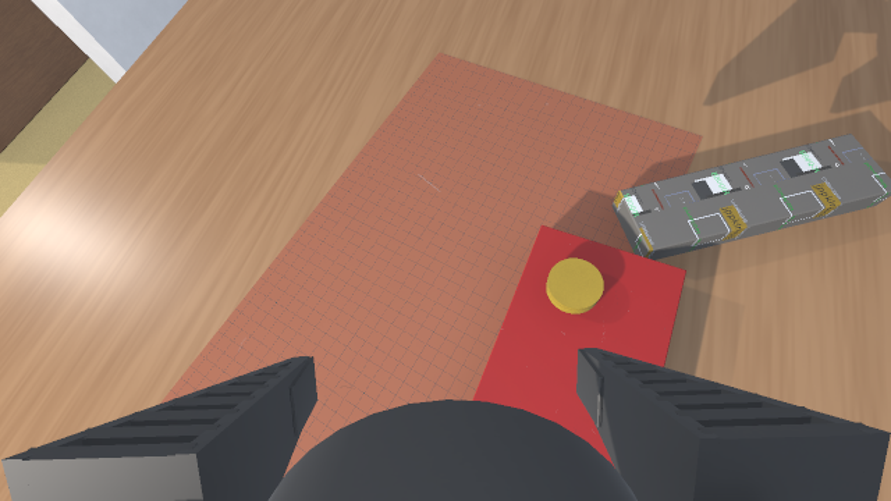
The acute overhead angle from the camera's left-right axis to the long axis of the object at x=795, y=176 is 12 deg.
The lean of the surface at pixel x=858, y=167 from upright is 90 deg.
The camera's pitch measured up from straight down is 27 deg.
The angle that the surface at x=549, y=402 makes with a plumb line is 90 deg.
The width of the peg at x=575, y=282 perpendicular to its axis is 1 inch.
